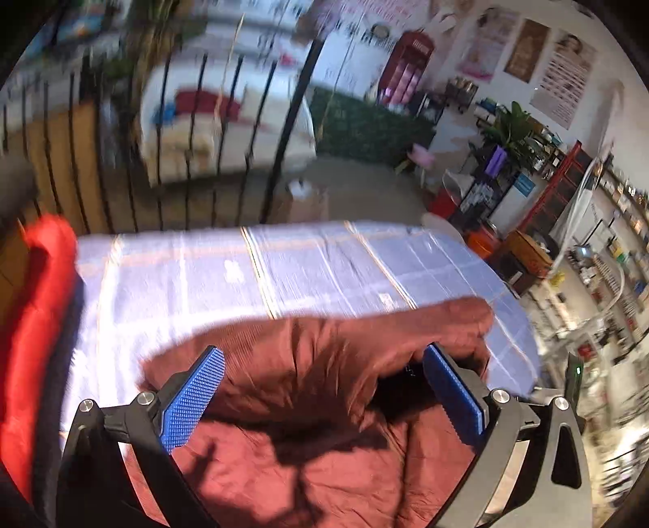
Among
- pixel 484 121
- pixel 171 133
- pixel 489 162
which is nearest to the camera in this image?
pixel 171 133

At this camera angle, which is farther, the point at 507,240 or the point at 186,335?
the point at 507,240

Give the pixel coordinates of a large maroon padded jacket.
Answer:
(308,390)

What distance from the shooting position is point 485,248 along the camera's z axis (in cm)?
224.3

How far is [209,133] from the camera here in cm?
110.8

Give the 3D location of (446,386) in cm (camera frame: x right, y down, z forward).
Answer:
(4.9, 4.5, 8.5)

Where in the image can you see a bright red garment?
(37, 325)

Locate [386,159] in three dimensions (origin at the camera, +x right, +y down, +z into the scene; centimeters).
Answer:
(78.6, -145.3, 285.5)

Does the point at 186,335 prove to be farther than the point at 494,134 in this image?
No

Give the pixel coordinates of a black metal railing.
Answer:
(160,166)

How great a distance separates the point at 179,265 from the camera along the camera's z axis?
387 millimetres

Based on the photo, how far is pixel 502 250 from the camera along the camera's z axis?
2.254m

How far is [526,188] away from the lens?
6.574 ft

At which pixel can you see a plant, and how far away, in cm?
(511, 130), 182.9 cm

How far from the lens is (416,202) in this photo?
2.481 metres

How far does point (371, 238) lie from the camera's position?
65.3 cm

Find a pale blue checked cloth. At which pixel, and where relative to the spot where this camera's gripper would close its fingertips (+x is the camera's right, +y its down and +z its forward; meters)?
(252, 276), offset (-0.128, -0.031, 0.303)

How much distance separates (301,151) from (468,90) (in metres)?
2.734

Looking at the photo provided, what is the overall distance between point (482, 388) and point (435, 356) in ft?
0.095

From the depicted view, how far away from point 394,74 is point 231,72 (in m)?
2.135

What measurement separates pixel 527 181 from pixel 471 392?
3131 mm

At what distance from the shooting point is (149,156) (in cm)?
94.7
